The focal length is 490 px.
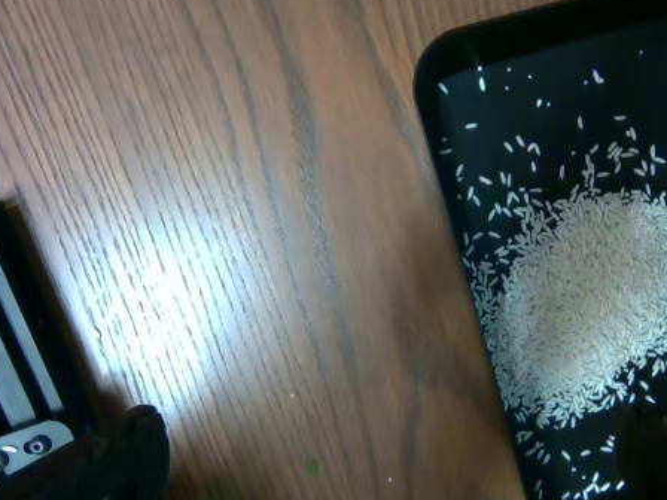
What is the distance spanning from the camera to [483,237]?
24.5 cm

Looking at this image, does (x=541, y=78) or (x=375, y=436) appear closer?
(x=541, y=78)

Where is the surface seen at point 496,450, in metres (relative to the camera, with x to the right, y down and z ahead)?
(0.091, 0.111, 0.258)

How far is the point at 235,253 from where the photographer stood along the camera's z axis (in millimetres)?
253

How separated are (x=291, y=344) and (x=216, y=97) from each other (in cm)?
13.0

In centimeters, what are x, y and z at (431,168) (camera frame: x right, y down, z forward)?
(5.1, -4.2, 24.6)

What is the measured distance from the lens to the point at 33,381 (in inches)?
9.41

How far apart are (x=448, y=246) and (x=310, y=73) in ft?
0.37

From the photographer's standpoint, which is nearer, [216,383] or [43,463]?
[43,463]

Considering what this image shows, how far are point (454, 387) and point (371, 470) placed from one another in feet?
0.21

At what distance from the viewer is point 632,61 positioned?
0.775 feet

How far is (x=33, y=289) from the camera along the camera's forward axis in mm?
252

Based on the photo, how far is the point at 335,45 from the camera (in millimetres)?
243

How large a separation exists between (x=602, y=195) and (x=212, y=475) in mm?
255

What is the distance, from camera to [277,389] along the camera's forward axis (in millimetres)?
258

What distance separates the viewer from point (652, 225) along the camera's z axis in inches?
9.55

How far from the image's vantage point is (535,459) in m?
0.26

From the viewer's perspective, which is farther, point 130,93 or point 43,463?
point 130,93

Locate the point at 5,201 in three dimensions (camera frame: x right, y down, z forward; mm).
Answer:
(-159, -23, 254)

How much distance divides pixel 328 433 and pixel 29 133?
0.21 m

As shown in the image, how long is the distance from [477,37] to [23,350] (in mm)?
254
